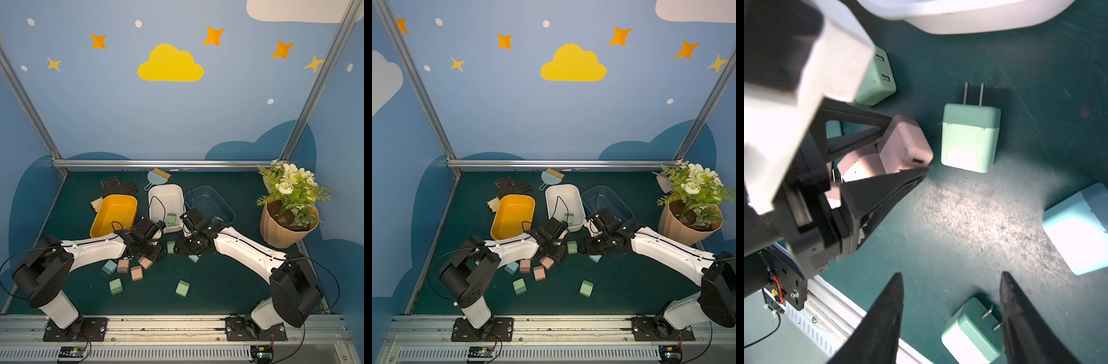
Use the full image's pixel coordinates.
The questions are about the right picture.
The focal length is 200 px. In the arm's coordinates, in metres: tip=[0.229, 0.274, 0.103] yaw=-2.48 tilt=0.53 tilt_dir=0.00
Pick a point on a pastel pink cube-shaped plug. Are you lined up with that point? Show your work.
Pastel pink cube-shaped plug: at (903, 142)
Going straight down, the gripper lands at: (997, 220)
Offset right in the picture ~ -0.076 m
Offset up in the picture ~ 0.063 m
Picture right, in the arm's axes = (cos(yaw), sin(yaw)) = (cos(-2.48), sin(-2.48)) = (-0.789, -0.614)
Picture up, in the arm's axes = (-sin(yaw), cos(yaw)) = (0.614, -0.789)
Move = offset right * picture right + offset up * picture up = -0.076 * (-0.789, -0.614) + 0.063 * (0.614, -0.789) = (0.099, -0.003) m
New position = tip + move = (0.229, 0.274) + (0.099, -0.003) = (0.328, 0.271) m
Length of the move = sqrt(0.099**2 + (-0.003)**2) = 0.099 m
Lined up (within 0.02 m)? 0.099 >= 0.02, so no
